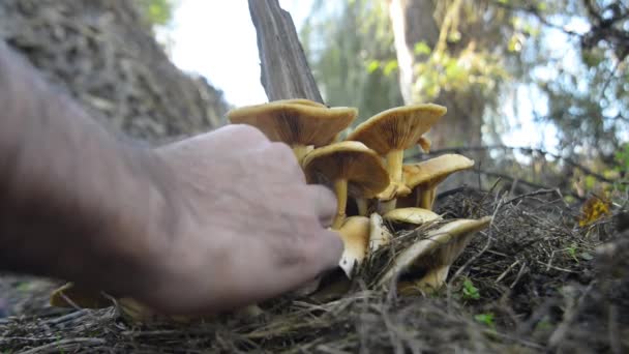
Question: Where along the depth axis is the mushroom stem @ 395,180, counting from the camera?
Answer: 361mm

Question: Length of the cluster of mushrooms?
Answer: 239mm

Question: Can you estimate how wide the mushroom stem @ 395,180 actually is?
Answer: 13mm

